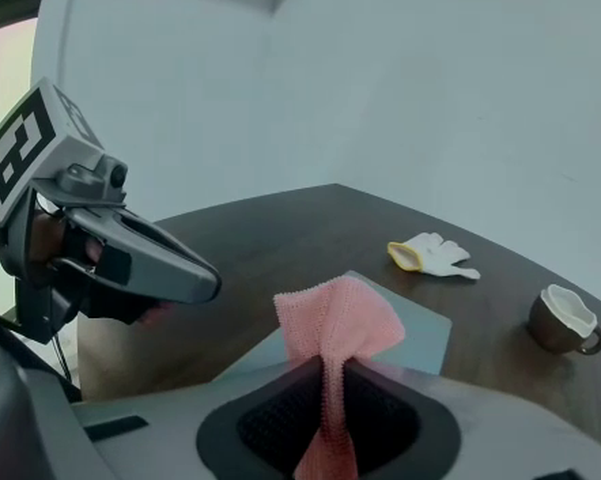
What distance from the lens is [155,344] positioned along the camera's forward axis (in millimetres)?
182

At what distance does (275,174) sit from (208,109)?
474 mm

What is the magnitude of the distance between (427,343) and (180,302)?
0.23 metres

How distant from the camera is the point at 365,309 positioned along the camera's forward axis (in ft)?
0.37

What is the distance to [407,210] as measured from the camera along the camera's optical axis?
1.982ft

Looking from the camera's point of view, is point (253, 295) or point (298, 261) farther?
point (298, 261)

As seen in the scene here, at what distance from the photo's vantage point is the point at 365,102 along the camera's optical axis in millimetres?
648

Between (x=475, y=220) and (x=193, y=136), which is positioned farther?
(x=193, y=136)

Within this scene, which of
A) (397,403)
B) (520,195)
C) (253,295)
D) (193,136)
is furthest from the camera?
(193,136)

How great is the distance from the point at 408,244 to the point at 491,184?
0.35m

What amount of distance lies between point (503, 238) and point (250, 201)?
73.1 cm

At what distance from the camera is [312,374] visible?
0.09 meters

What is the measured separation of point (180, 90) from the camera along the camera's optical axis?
762 mm

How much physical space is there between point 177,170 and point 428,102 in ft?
3.37

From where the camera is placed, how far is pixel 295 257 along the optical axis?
1.104ft

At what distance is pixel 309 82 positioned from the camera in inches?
31.49

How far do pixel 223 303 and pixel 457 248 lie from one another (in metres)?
0.46

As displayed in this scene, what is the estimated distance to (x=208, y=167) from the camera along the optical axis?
0.97 meters

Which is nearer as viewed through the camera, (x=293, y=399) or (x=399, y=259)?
(x=293, y=399)

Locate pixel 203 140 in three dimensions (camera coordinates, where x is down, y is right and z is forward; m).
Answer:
(-0.470, -0.467, 0.912)

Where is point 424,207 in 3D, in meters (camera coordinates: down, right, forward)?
(-0.112, 0.397, 0.589)

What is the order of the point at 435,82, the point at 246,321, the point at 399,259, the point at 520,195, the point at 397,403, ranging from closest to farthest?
the point at 397,403 → the point at 246,321 → the point at 399,259 → the point at 520,195 → the point at 435,82

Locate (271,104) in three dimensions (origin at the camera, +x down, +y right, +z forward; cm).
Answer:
(-73.0, -17.3, 101.8)
